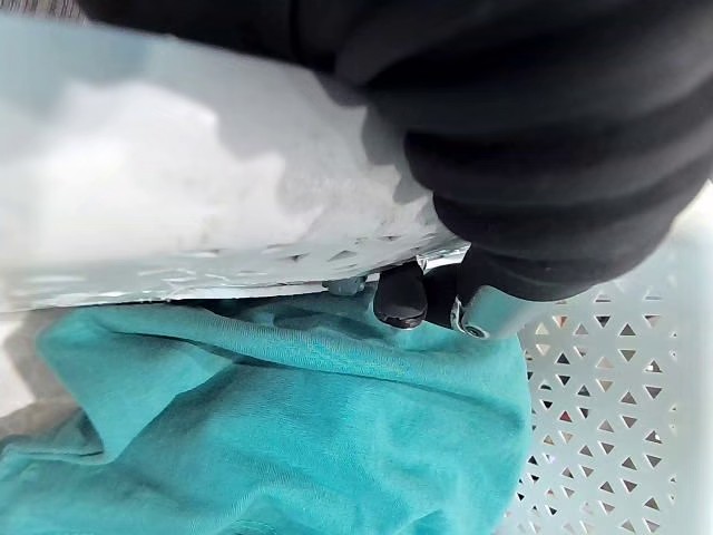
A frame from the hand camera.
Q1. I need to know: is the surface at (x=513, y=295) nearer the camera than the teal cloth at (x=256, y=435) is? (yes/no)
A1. yes

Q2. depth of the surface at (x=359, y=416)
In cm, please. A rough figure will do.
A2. 11

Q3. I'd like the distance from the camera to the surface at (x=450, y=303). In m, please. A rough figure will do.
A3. 0.11

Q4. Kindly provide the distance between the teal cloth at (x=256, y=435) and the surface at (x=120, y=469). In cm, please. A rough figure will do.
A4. 4

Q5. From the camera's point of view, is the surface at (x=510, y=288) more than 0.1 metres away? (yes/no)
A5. no

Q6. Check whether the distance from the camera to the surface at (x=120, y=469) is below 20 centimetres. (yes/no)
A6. yes

